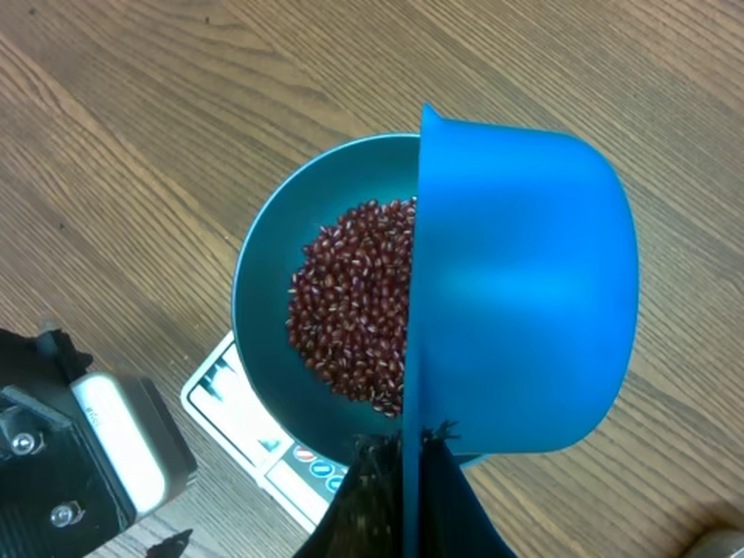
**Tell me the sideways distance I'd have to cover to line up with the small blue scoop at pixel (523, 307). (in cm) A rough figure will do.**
2 to the right

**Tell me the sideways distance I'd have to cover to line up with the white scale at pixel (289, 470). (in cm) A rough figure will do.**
8 to the left

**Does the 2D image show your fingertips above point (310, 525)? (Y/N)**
Y

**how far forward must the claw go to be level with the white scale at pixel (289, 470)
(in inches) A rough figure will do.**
7

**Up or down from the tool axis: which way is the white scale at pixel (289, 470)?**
down

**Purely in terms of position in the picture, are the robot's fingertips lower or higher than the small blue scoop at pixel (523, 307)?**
lower

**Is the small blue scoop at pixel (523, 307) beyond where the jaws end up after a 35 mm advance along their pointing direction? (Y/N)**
N

